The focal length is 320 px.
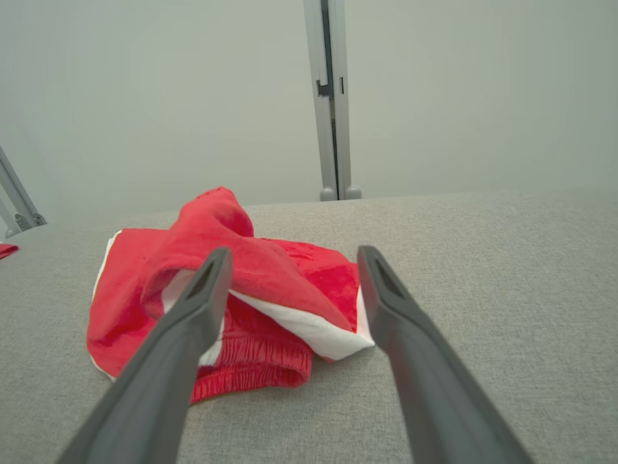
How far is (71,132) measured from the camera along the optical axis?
2.706 feet

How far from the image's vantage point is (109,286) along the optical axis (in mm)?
305

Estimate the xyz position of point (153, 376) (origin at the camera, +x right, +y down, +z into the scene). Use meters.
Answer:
(-0.032, 0.030, 0.063)

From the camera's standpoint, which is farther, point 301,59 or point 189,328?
point 301,59

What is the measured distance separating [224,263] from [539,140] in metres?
0.86

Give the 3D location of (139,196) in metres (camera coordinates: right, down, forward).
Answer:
(-0.508, -0.107, 0.914)

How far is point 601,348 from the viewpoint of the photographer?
0.23 meters

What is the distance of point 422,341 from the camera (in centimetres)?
7.4

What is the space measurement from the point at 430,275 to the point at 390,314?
0.24m

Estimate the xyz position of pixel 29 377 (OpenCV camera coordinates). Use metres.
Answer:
(-0.240, 0.126, 0.249)

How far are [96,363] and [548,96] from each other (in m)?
0.90

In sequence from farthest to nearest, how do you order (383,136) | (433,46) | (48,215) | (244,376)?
1. (48,215)
2. (383,136)
3. (433,46)
4. (244,376)

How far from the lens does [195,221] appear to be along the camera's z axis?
0.16 m

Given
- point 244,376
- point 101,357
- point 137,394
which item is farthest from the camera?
point 101,357

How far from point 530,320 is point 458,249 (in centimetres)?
10.0

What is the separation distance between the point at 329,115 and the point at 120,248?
1.867ft

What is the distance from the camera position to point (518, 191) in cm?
46.7

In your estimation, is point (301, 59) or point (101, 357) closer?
point (101, 357)

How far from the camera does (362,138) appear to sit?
777 mm

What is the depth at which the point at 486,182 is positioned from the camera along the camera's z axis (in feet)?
2.62

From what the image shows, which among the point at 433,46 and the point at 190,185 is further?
the point at 190,185

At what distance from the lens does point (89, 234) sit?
47.8 cm

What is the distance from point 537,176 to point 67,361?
94.6 cm
